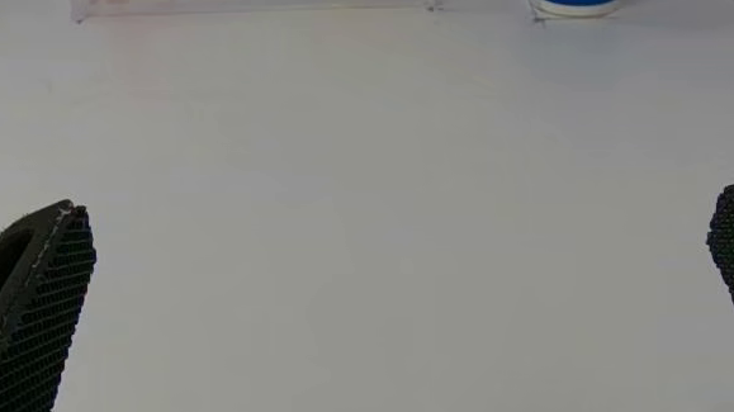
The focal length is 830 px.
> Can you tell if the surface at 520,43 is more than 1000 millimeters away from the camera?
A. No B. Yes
A
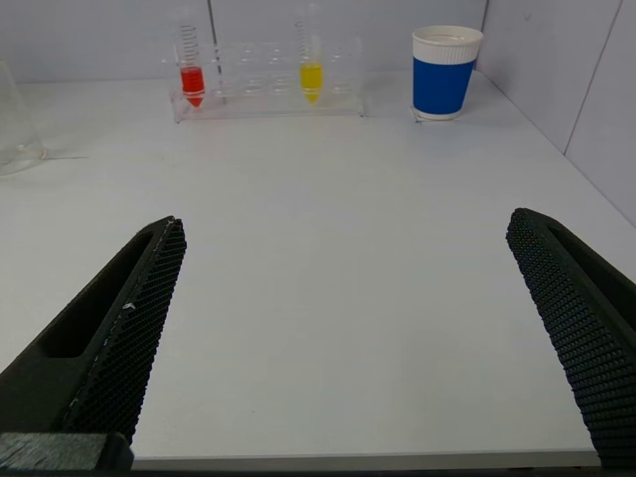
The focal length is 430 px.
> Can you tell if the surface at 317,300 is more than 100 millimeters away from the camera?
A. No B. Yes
B
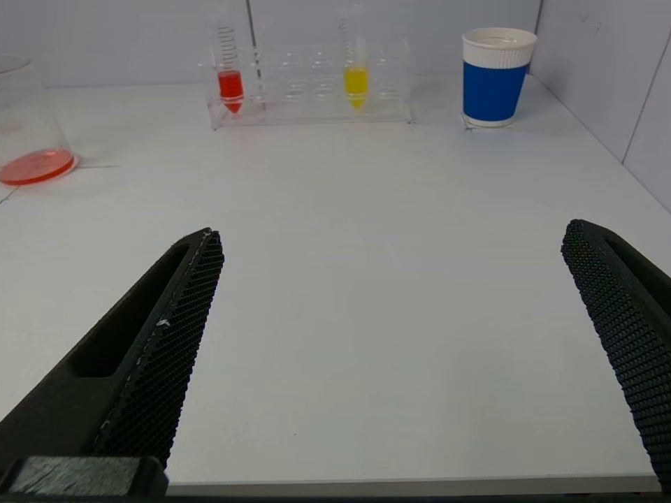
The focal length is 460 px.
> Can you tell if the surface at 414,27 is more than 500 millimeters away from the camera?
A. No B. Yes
B
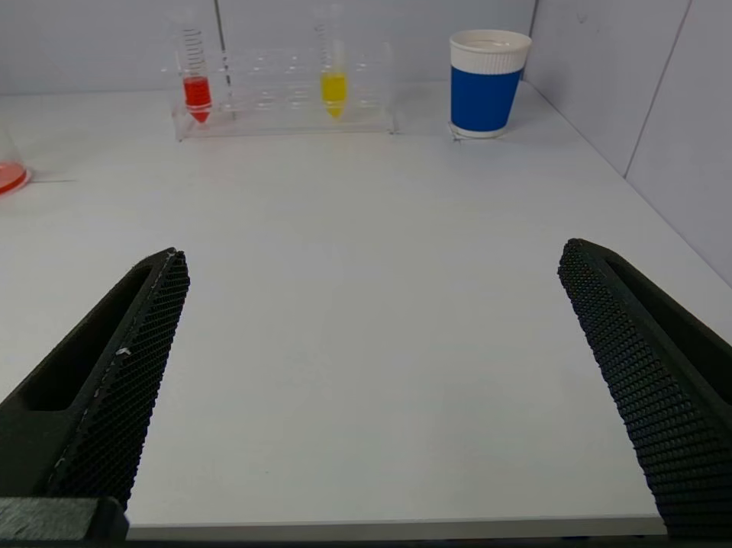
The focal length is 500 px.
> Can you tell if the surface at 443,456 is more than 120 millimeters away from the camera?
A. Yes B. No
A
